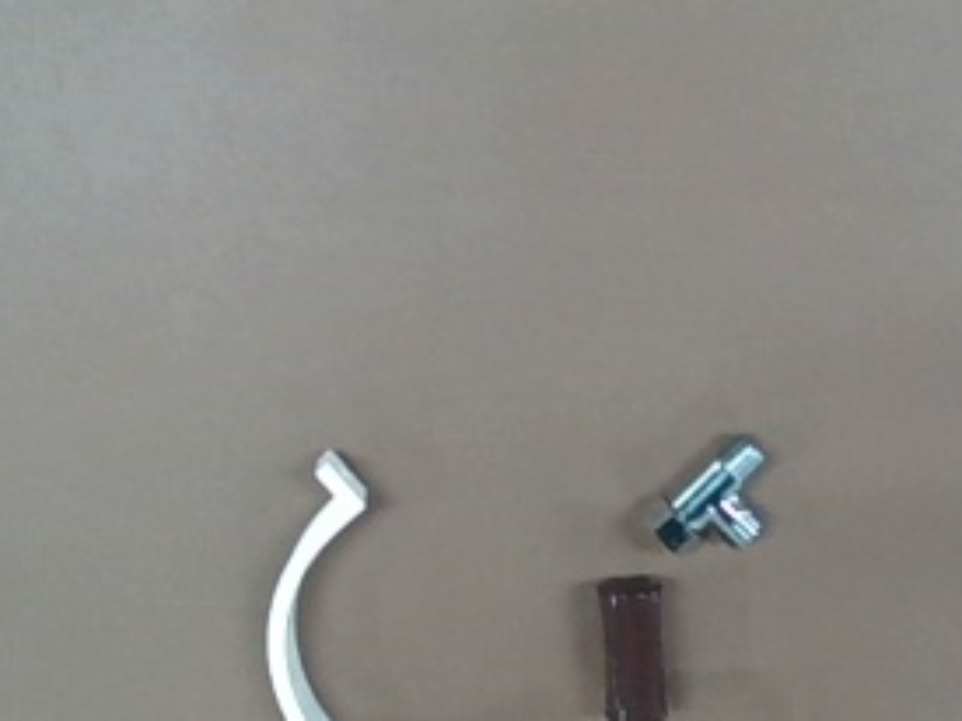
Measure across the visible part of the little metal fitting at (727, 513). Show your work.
Actual size ~ 3.8 cm
Edge pixels: (695, 478), (751, 540)
Apparent size = sqrt((751 - 695)**2 + (540 - 478)**2) = 84 px
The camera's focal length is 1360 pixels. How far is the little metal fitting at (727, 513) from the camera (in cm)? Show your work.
Distance = focal length * actual size / apparent size = 1360 * 3.8 / 84 = 61.5 cm
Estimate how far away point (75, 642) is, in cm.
60.4
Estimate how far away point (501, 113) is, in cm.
58.4
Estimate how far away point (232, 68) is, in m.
0.575
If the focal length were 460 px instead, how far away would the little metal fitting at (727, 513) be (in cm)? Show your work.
Distance = focal length * actual size / apparent size = 460 * 3.8 / 84 = 20.8 cm
